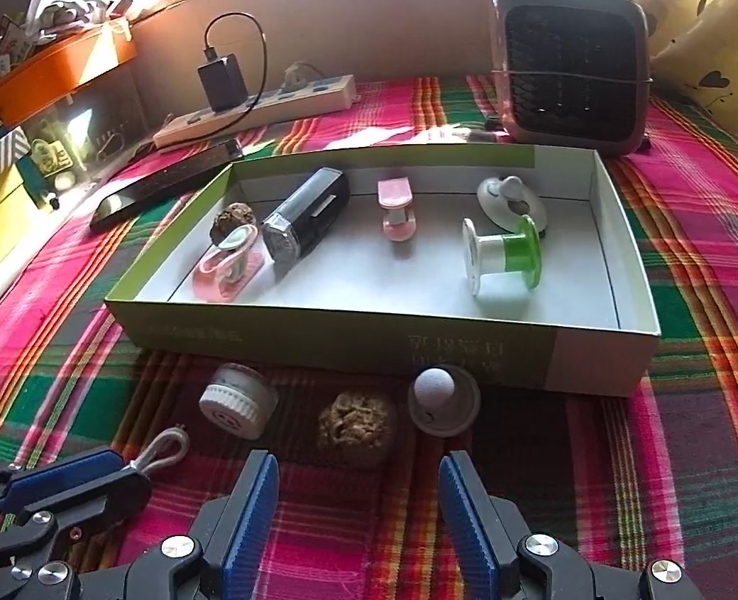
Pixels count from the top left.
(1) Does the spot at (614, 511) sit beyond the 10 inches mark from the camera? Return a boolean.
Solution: false
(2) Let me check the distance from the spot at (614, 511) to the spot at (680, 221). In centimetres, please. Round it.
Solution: Roughly 19 centimetres.
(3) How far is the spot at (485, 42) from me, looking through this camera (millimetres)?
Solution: The camera is 485 millimetres from the spot at (485, 42).
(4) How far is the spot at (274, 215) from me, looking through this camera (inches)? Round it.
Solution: The camera is 9 inches from the spot at (274, 215).
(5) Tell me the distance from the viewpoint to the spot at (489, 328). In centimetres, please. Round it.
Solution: That's 14 centimetres.
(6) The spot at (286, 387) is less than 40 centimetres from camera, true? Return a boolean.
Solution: true
